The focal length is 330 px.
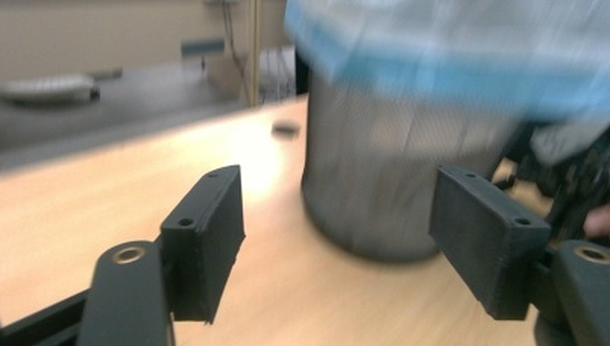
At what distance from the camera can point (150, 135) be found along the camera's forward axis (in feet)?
5.092

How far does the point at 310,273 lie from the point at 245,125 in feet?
1.020

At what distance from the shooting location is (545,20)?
167 mm

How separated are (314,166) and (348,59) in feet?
0.586

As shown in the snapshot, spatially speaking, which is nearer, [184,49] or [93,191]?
[93,191]

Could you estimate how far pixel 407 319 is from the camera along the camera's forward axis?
12.06 inches

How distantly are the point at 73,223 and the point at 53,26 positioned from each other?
1.178m

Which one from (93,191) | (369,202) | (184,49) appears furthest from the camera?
(184,49)

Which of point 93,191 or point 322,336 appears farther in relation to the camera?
point 93,191

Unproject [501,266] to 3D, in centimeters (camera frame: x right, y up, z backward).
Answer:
(4.3, -2.0, -7.2)

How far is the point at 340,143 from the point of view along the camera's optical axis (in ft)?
1.022

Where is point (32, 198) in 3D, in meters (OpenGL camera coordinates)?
(-0.317, -0.029, -0.379)

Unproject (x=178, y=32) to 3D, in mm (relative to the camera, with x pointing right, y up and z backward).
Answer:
(-552, 611, -1419)

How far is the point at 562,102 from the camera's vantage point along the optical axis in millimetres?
184

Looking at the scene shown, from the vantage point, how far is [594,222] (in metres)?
0.332

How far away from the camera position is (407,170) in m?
0.290

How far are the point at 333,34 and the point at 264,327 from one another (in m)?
0.241

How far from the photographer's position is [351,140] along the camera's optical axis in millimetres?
301

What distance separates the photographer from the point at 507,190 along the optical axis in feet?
1.435

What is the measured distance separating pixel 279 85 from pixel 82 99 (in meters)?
1.123

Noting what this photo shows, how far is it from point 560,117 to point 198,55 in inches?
58.76

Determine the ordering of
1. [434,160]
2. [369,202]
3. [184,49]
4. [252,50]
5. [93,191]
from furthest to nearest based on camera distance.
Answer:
[252,50]
[184,49]
[93,191]
[369,202]
[434,160]

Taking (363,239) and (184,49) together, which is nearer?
(363,239)
